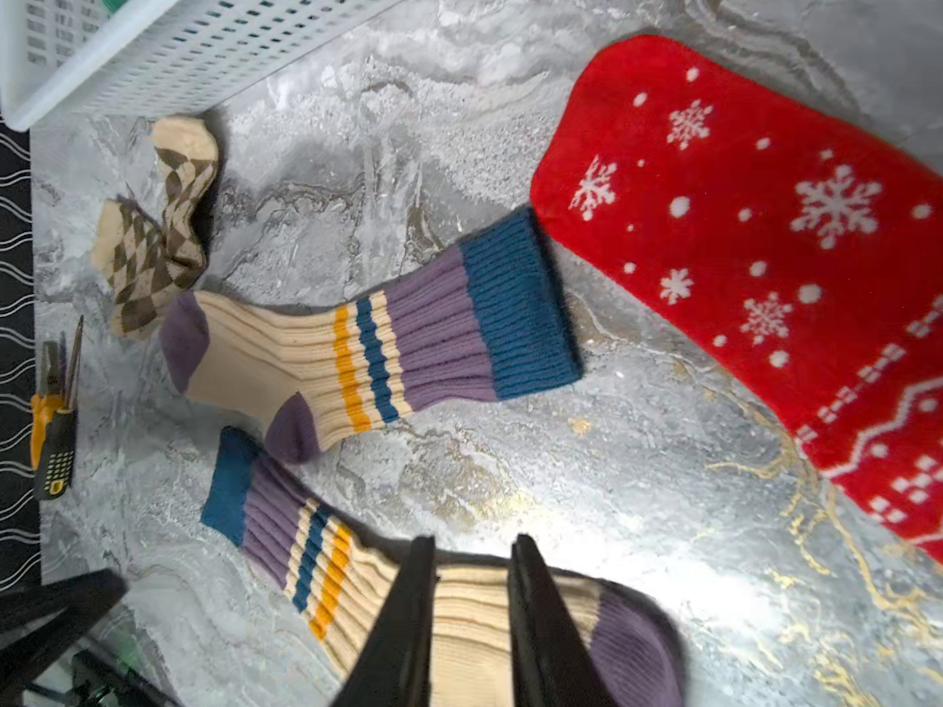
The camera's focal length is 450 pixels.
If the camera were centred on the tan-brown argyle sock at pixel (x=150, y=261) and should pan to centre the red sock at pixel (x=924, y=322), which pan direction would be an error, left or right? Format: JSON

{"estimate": "left"}

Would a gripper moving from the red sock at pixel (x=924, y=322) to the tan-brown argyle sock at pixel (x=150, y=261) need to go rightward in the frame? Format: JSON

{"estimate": "no"}

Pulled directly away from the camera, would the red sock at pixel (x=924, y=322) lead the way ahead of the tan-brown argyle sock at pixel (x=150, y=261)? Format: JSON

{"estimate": "no"}

